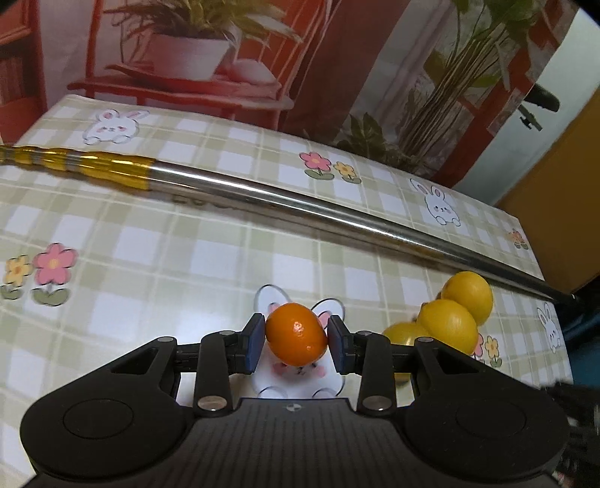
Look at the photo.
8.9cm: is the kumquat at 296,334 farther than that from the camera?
Yes
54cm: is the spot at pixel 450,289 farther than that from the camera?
No
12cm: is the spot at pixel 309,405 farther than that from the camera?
No
